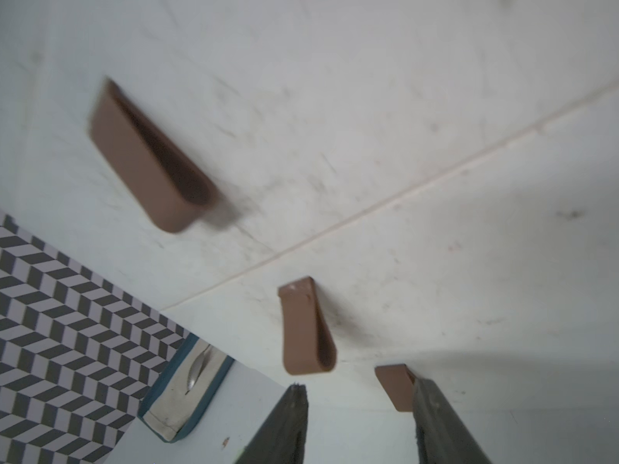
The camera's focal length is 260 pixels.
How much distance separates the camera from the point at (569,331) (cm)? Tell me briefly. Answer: Roughly 8.1 cm.
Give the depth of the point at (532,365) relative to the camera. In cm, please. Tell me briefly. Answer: That's 10.1 cm.
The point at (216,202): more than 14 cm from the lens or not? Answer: Nope
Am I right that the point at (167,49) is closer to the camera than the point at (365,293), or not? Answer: Yep
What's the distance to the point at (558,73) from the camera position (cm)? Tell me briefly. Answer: It's roughly 4.1 cm from the lens.
